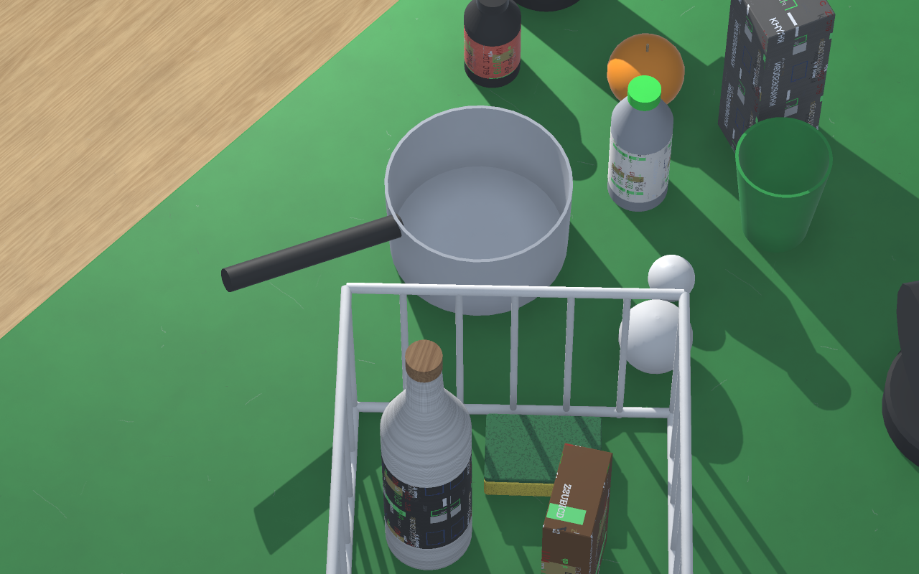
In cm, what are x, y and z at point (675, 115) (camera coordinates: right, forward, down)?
(20.4, 314.9, -16.2)

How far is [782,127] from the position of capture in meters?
3.018

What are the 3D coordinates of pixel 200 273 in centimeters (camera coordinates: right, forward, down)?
(-23.8, 305.8, -1.2)

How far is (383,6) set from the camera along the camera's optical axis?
424.5 cm

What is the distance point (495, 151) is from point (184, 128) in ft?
3.680

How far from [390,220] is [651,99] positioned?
0.257 metres

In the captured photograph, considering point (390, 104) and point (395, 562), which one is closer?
point (395, 562)

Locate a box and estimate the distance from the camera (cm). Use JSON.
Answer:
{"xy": [774, 63], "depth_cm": 295.8}

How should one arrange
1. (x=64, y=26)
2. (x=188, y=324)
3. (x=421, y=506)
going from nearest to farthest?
(x=421, y=506) < (x=188, y=324) < (x=64, y=26)

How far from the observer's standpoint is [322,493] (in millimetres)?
2936

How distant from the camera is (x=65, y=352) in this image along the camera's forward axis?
9.888ft

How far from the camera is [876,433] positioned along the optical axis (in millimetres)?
2965

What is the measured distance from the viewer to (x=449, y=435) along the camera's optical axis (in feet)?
8.951

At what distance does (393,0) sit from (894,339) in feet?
4.551

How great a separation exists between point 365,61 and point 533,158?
0.216m

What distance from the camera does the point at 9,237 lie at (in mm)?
4062

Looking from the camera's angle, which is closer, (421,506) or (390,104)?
(421,506)

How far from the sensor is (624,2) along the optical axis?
10.564 feet
